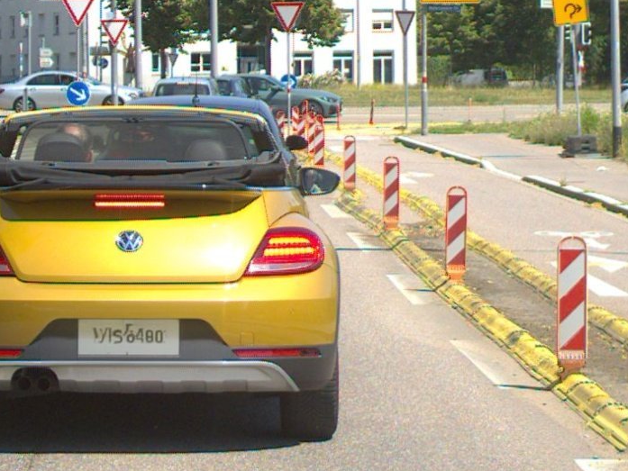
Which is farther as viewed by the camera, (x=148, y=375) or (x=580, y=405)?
(x=580, y=405)

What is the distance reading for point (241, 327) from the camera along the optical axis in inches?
478

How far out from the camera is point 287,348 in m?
12.2

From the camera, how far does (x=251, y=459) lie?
12946 mm

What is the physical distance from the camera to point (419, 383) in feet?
53.9

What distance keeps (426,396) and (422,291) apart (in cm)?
752

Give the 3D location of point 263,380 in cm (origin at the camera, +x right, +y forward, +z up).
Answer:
(-20, 1218, -57)

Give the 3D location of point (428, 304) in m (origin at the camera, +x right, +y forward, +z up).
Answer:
(0.80, 21.87, -0.49)

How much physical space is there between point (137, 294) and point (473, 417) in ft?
10.1

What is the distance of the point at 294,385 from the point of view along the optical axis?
12.3 meters

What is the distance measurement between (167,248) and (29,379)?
761 millimetres

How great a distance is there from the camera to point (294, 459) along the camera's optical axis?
12.8 metres

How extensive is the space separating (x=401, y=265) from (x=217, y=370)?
14052 mm

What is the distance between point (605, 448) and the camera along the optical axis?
1362cm

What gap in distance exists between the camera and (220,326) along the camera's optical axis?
39.7 ft

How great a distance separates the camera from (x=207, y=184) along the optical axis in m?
12.5

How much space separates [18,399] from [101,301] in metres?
0.50

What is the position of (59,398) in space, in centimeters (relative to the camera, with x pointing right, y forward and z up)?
(-104, 1261, -66)

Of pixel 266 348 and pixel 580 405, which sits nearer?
pixel 266 348

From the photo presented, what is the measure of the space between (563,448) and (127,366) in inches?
94.1
